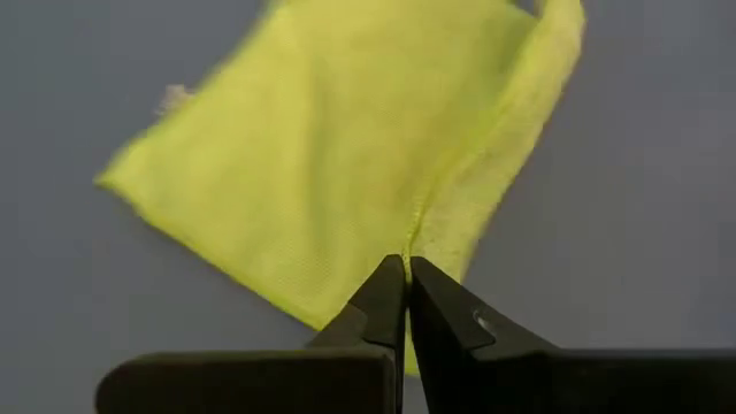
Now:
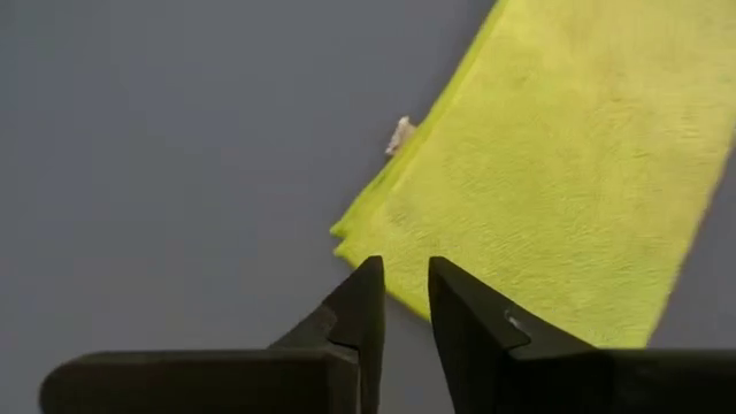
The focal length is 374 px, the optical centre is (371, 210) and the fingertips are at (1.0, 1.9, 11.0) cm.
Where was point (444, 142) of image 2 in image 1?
[217, 106]
